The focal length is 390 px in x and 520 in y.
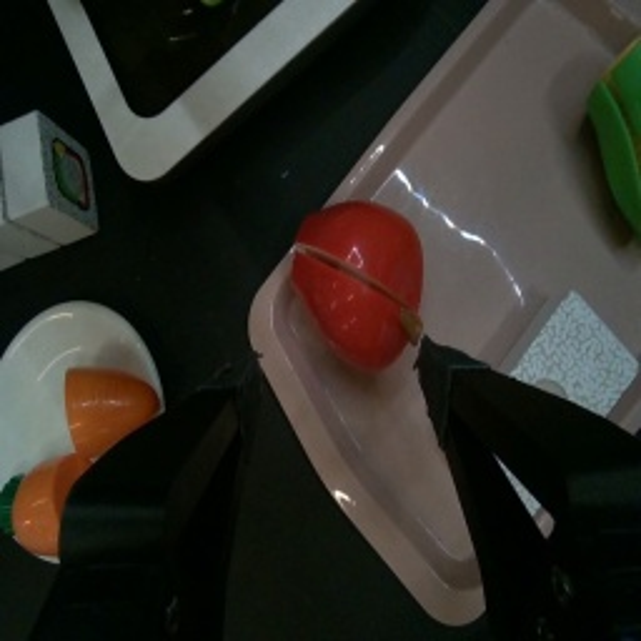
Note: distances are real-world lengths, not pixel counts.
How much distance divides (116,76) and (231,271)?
0.10m

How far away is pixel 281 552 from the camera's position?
0.20 m

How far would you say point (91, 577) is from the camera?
0.07 m

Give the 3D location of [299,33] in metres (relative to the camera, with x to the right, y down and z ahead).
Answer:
(-0.010, -0.103, 0.187)

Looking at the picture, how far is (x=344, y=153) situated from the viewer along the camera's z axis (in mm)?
221

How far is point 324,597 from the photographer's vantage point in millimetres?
198

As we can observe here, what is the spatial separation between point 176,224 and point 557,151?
0.692 feet

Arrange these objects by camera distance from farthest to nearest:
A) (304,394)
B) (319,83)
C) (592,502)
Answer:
(319,83) > (304,394) > (592,502)

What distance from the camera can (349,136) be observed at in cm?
22.2

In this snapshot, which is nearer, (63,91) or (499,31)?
(499,31)

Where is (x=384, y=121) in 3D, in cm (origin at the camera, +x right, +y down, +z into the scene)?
(3.6, -8.4, 22.0)

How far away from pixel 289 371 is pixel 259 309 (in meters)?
0.03

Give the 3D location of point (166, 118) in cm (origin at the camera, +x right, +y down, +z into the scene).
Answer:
(-7.7, -7.6, 19.6)

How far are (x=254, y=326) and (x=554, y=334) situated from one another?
0.14m

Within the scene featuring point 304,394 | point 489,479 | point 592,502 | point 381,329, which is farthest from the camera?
point 304,394

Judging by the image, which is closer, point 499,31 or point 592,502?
point 592,502

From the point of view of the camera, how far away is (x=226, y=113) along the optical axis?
0.19 meters

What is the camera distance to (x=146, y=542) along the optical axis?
0.07 meters

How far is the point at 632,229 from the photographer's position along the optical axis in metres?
0.19

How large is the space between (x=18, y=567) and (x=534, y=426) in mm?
277

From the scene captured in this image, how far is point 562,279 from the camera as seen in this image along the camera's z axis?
0.639 feet

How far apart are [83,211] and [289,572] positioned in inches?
7.67
